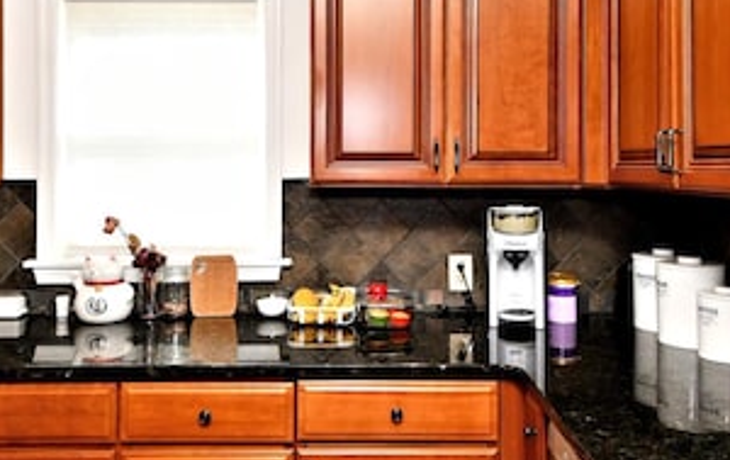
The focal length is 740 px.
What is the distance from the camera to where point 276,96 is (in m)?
2.50

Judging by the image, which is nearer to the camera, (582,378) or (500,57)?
(582,378)

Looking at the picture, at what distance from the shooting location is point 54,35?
249cm

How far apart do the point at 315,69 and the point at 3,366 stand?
114 centimetres

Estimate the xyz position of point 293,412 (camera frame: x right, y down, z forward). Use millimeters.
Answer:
(-180, 461, 1928)

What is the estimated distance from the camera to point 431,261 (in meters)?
2.52

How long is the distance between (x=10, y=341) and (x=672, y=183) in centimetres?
184

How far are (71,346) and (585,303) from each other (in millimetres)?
1616

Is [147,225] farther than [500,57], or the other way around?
[147,225]

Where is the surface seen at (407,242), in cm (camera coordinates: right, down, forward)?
(15, 4, 252)

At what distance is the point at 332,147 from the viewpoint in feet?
7.14

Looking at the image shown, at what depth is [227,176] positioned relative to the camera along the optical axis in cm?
255

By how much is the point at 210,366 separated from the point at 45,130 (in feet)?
3.68

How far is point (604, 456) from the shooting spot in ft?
4.32

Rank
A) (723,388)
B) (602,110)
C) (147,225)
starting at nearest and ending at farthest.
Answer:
1. (723,388)
2. (602,110)
3. (147,225)

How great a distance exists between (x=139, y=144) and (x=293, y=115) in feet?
1.74

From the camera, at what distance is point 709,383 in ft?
5.74

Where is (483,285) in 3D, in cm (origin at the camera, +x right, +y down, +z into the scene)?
(40, 19, 252)

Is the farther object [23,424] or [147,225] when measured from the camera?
[147,225]

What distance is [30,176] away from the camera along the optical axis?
2.54 metres

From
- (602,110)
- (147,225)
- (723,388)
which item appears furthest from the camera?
(147,225)

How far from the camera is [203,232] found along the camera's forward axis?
2.56m

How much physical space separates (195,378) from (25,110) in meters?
1.22
